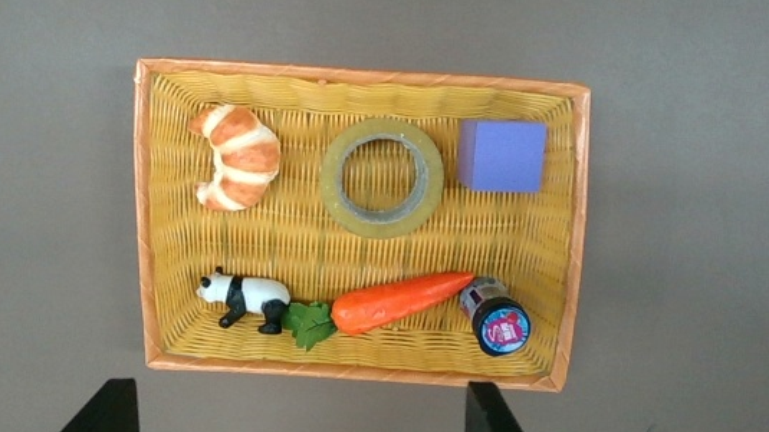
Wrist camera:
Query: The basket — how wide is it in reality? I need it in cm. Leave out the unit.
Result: 27.8
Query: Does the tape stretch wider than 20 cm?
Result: no
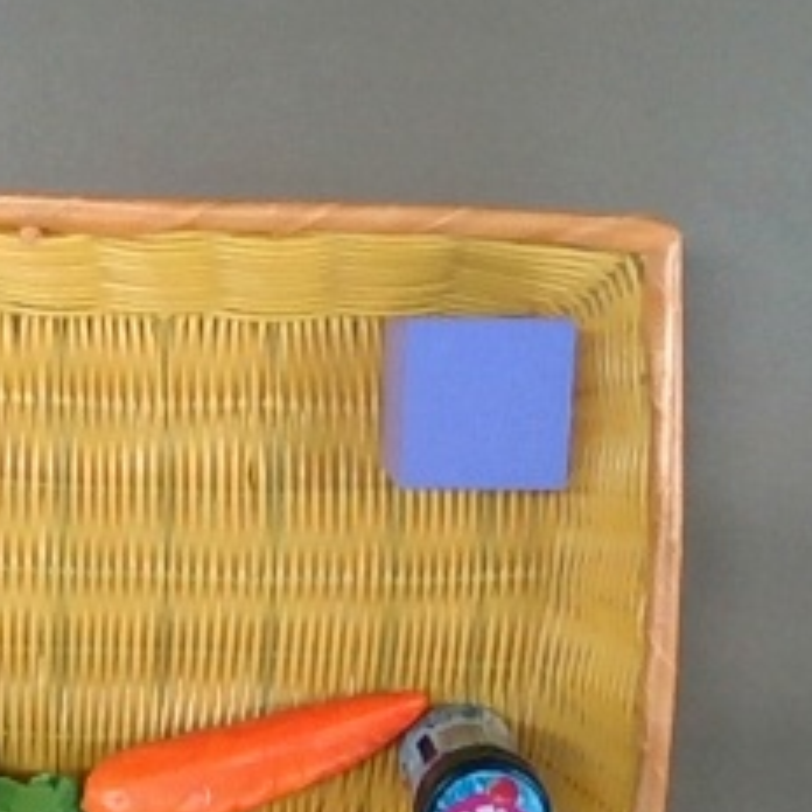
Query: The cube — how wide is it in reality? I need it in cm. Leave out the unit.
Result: 6.7
